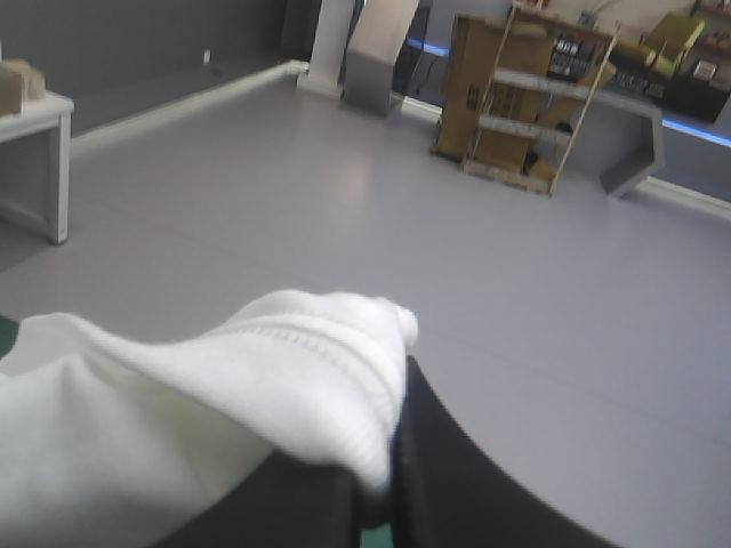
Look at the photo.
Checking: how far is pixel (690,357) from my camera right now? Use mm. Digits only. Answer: 2848
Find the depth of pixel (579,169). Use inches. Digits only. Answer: 191.7
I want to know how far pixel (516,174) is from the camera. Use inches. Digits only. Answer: 170.5
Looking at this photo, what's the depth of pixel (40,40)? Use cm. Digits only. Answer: 284.5
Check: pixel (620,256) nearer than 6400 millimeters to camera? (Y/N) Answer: Y
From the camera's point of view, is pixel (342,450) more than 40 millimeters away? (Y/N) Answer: Y
